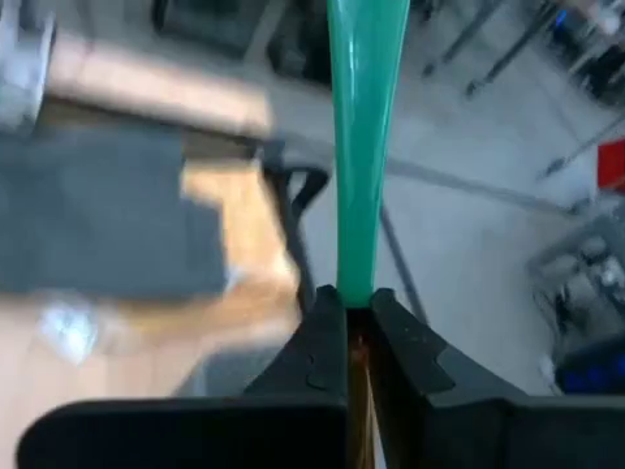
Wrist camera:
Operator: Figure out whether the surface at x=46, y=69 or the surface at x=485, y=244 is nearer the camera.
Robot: the surface at x=46, y=69
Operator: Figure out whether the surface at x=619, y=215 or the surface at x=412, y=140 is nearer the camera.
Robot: the surface at x=619, y=215
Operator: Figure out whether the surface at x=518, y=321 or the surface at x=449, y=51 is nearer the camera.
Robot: the surface at x=518, y=321
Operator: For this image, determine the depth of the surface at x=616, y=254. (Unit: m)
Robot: 2.16 m
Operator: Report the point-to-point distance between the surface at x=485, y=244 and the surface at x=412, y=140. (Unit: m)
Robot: 0.80 m
